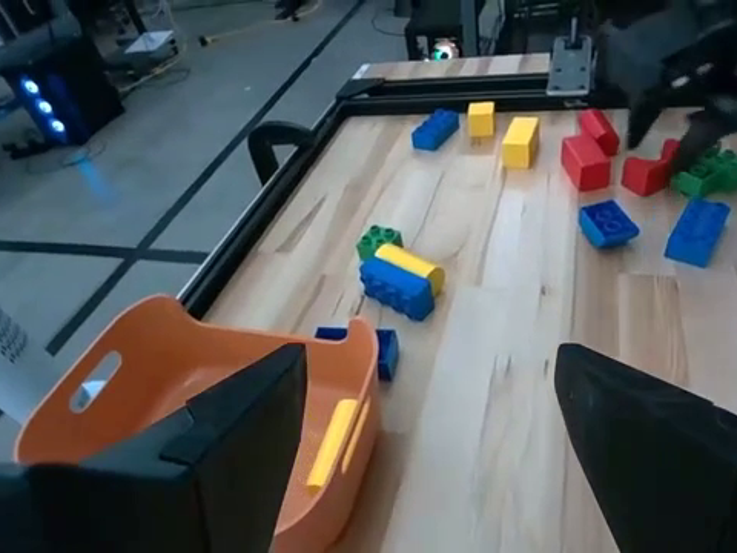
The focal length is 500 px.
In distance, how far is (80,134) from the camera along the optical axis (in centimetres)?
313.1

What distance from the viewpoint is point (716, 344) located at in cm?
33.7

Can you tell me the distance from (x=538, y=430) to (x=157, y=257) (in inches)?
80.10

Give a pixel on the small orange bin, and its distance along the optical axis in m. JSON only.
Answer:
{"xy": [186, 369], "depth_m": 0.405}

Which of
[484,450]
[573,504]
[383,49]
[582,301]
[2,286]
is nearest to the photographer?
[573,504]

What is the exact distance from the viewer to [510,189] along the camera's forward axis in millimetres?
521

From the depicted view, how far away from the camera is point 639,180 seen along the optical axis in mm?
463

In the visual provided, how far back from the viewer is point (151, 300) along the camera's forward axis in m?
0.376

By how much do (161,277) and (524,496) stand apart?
6.318 feet

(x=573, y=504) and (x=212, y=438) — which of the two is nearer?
(x=212, y=438)

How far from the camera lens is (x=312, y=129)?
67.1 centimetres

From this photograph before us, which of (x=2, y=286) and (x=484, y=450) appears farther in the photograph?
(x=2, y=286)

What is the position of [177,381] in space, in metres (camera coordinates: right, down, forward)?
(-0.153, 0.084, 0.403)

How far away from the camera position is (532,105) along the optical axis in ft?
2.072

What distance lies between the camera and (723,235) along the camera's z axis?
410mm

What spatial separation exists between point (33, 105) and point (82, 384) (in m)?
3.370

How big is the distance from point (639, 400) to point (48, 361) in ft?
5.304

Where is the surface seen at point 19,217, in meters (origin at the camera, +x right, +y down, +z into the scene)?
(-1.796, -0.304, 2.619)
